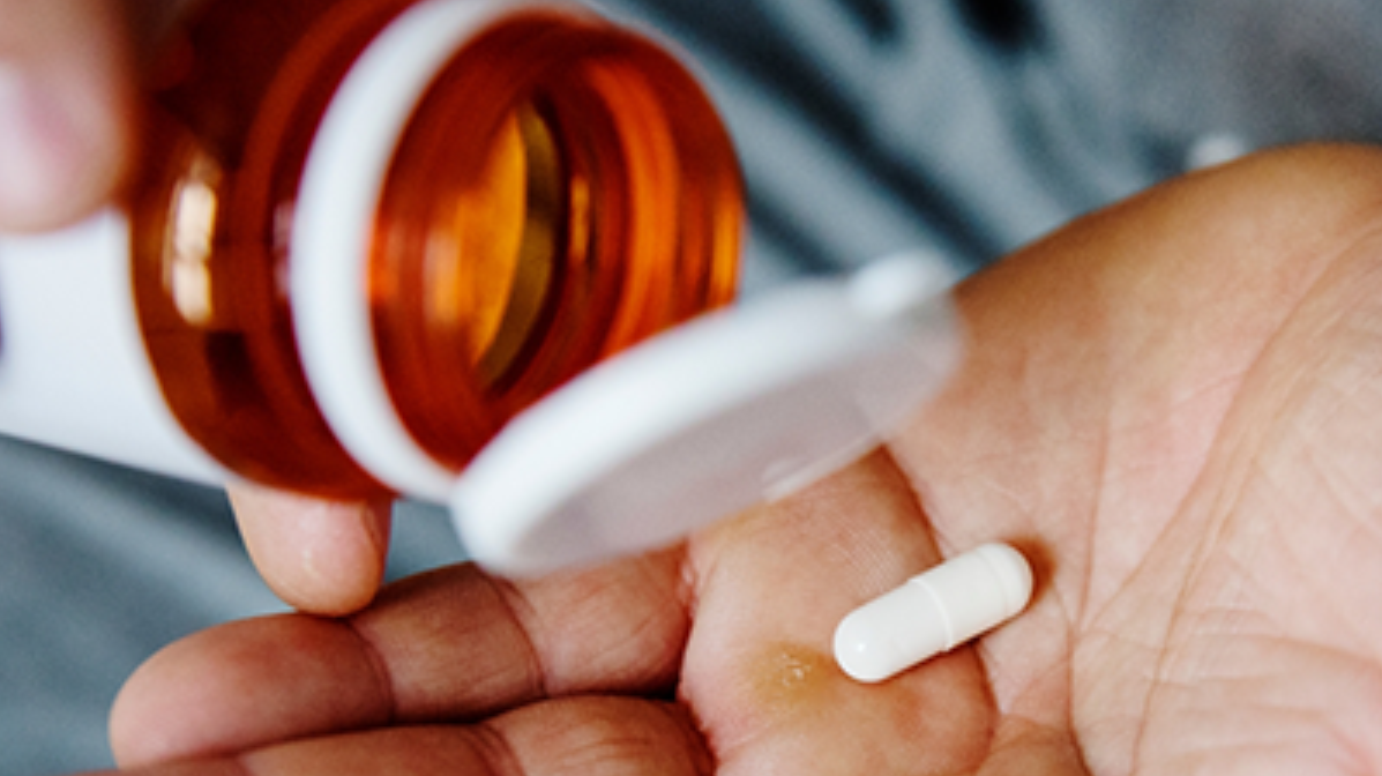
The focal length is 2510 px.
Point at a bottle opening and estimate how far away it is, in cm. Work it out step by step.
Location: (542, 223)
Edge pixels: (406, 427), (663, 50)
Size in the image = √((663 − 406)² + (427 − 50)²) = 456 px
Physical size ≈ 3.4 cm
Depth = focal length × physical size / size in the image = 2510 × 3.4 / 456 = 18.7 cm
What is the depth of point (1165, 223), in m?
0.229
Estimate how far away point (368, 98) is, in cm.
16.2
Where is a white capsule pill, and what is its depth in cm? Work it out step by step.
Location: (933, 611)
Edge pixels: (836, 663), (1030, 566)
Size in the image = √((1030 − 836)² + (663 − 566)²) = 217 px
Physical size ≈ 1.8 cm
Depth = focal length × physical size / size in the image = 2510 × 1.8 / 217 = 20.8 cm
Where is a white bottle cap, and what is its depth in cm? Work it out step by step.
Location: (711, 420)
Edge pixels: (462, 535), (954, 310)
Size in the image = √((954 − 462)² + (535 − 310)²) = 541 px
Physical size ≈ 3.5 cm
Depth = focal length × physical size / size in the image = 2510 × 3.5 / 541 = 16.2 cm
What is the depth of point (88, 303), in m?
0.166
